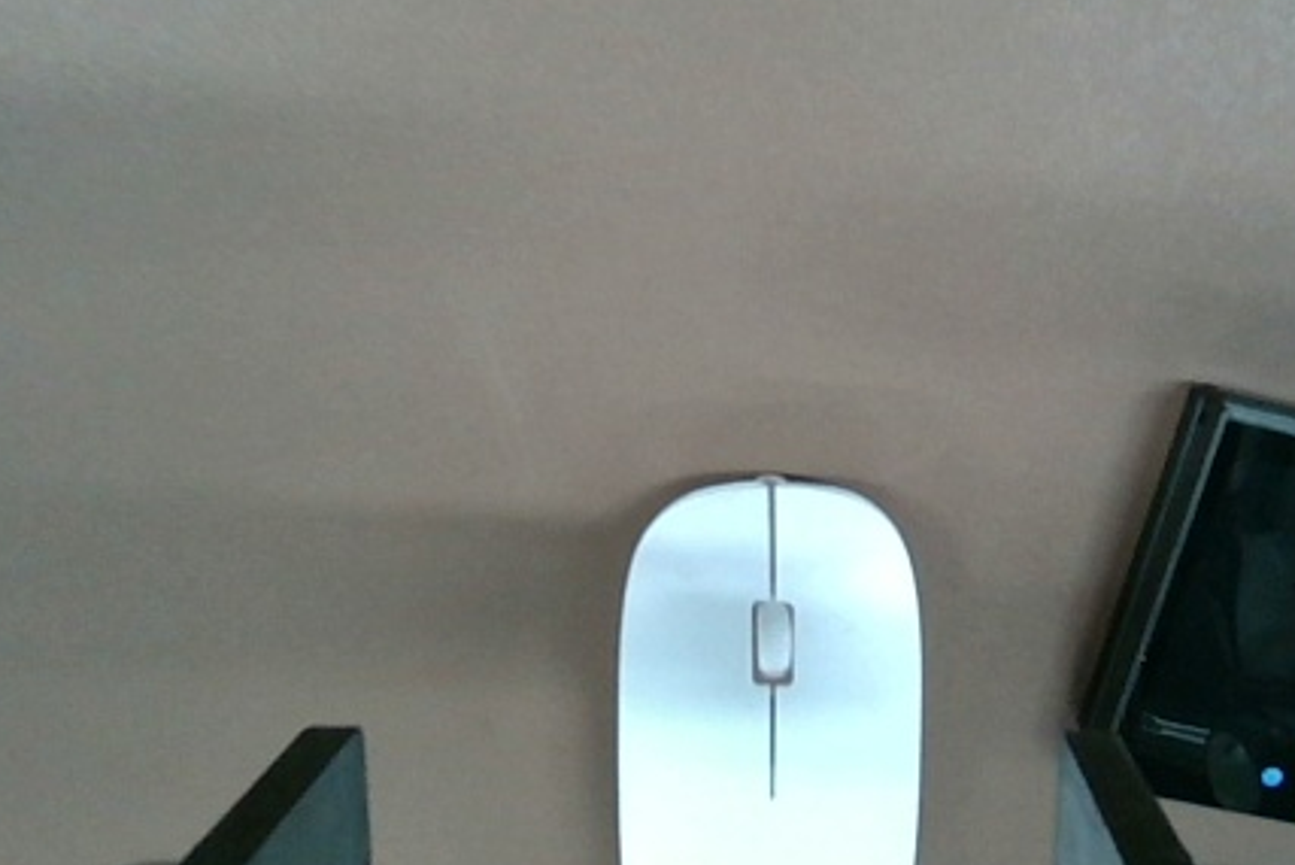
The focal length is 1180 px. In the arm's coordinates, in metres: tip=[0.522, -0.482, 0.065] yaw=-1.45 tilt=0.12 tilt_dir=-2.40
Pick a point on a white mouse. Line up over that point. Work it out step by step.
White mouse: at (768, 729)
Spot straight below the gripper: (709, 643)
Error right in the image ~ 0.011 m
Error up in the image ~ -0.016 m
Image right, in the arm's axes = (cos(yaw), sin(yaw)) = (cos(-1.45), sin(-1.45)) = (0.121, -0.993)
Image up, in the arm's axes = (-sin(yaw), cos(yaw)) = (0.993, 0.121)
Move = error right * image right + error up * image up = 0.011 * (0.121, -0.993) + (-0.016) * (0.993, 0.121) = (-0.015, -0.013) m
New position = tip + move = (0.522, -0.482) + (-0.015, -0.013) = (0.507, -0.495) m
Distance to move = sqrt((-0.015)**2 + (-0.013)**2) = 0.01985 m
Lined up before moving (within 0.02 m)? 0.01985 < 0.02, so yes
